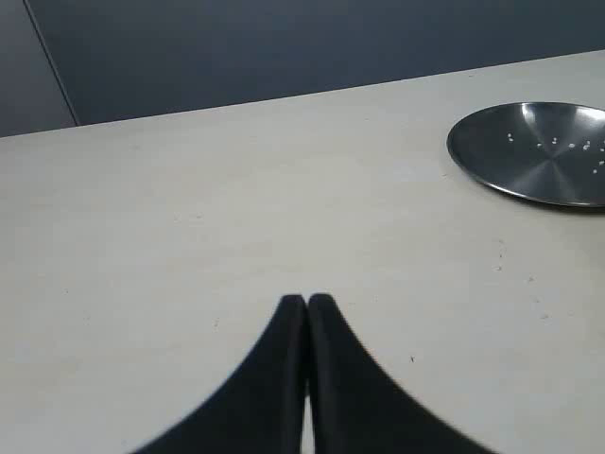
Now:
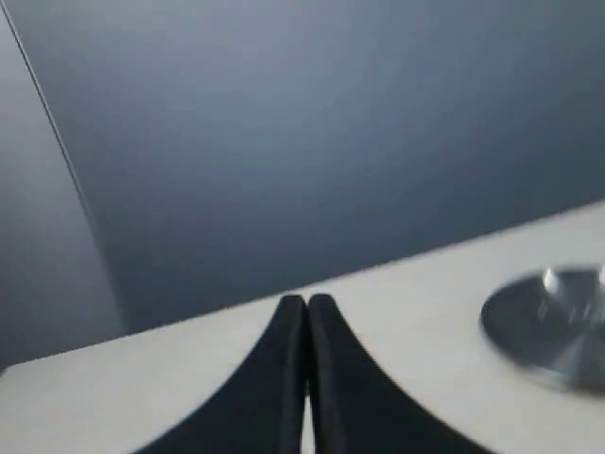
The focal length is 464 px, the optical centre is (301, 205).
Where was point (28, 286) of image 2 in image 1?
out of view
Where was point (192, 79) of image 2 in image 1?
out of view
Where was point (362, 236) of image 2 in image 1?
[337, 54]
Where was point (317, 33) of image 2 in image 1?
out of view
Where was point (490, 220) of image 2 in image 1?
[472, 54]
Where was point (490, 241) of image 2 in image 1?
[472, 69]
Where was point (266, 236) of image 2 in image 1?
[232, 39]
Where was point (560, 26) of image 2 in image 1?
out of view
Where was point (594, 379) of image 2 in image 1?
[549, 199]
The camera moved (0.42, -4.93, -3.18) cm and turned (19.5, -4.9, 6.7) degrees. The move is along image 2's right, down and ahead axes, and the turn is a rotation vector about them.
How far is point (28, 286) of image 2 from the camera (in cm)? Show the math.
Match in image 1: out of view, so can't triangulate
Depth by eye: about 84.5 cm
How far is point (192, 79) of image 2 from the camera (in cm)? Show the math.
Match in image 1: out of view, so can't triangulate
Depth by eye: about 82.5 cm
